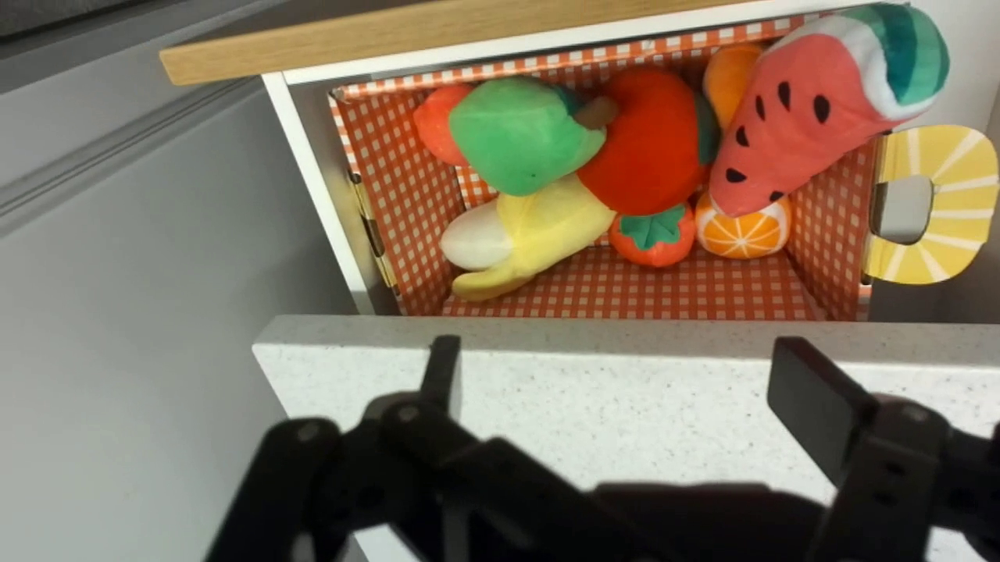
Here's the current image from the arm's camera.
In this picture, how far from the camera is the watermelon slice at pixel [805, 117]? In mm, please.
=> 212 millimeters
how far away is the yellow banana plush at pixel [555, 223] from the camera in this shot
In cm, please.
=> 35.8 centimeters
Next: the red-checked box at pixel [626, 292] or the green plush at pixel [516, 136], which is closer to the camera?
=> the green plush
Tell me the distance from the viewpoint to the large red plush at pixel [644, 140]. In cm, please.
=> 29.1 centimeters
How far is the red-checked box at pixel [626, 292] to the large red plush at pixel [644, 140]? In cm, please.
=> 11.9 centimeters
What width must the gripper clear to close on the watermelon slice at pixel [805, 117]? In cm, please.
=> 5.0 centimeters
